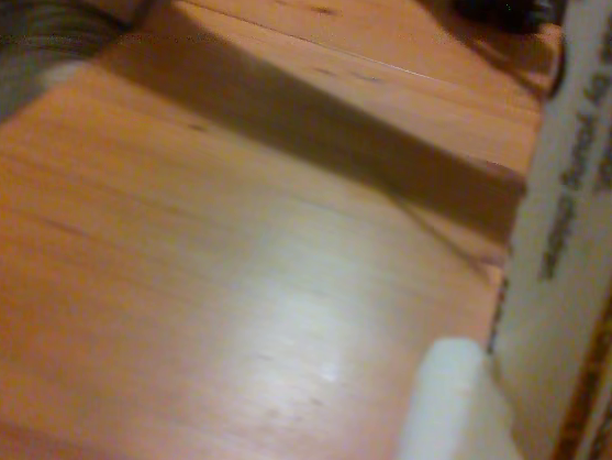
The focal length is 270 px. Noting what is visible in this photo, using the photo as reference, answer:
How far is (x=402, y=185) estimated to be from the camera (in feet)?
0.38

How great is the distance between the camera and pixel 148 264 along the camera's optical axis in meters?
0.09

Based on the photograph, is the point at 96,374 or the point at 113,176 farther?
the point at 113,176

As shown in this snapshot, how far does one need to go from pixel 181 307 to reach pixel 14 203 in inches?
2.76

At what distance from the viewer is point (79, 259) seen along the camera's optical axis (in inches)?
3.21

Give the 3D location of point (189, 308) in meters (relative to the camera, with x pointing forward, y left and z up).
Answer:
(0.082, 0.037, -0.025)

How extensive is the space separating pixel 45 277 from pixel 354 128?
129 millimetres

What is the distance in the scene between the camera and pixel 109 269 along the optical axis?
8.2cm

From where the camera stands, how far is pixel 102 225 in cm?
8.8

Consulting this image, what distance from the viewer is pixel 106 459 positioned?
62 mm

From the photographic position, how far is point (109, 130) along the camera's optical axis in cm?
10.5

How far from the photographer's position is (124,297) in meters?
0.08

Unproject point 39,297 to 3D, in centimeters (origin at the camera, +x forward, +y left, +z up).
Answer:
(7.4, 8.0, -2.0)

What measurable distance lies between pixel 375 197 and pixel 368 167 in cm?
1.5

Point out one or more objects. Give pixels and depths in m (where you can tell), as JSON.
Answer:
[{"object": "marker", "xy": [574, 250]}, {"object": "blurred desk", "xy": [195, 259], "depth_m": 0.089}]

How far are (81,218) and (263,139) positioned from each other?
74 mm

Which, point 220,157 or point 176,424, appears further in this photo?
point 220,157
